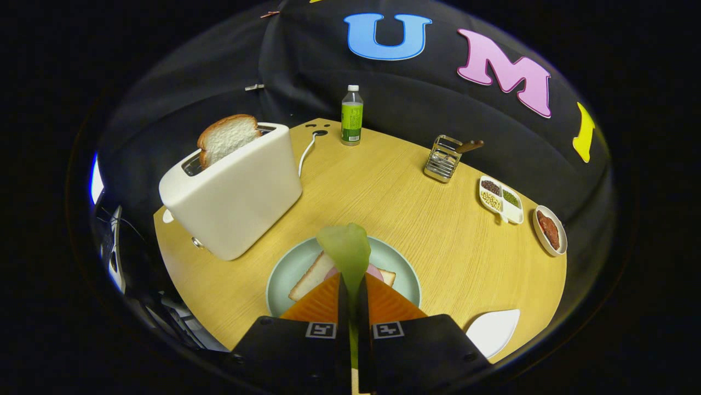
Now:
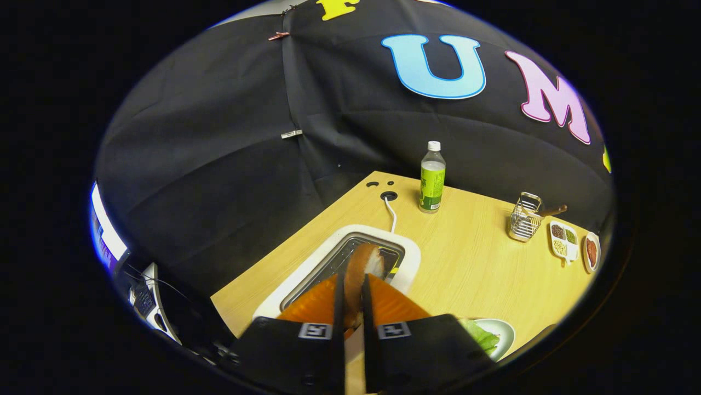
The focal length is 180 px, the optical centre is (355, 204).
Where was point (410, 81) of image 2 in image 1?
[356, 47]
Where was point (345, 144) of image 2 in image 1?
[297, 96]
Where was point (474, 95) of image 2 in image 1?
[409, 58]
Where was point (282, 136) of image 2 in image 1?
[246, 88]
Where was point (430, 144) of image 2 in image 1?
[350, 86]
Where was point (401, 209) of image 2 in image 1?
[324, 141]
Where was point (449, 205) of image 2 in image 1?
[371, 142]
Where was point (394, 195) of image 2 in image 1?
[324, 133]
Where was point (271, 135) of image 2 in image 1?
[237, 87]
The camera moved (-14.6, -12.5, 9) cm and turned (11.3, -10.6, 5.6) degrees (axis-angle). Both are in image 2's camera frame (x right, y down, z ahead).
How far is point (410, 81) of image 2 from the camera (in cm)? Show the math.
In image 1: (356, 47)
Lens distortion: too large to triangulate
Estimated depth ~ 43.0 cm
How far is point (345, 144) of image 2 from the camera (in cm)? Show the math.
In image 1: (297, 96)
Lens distortion: too large to triangulate
Estimated depth ~ 75.8 cm
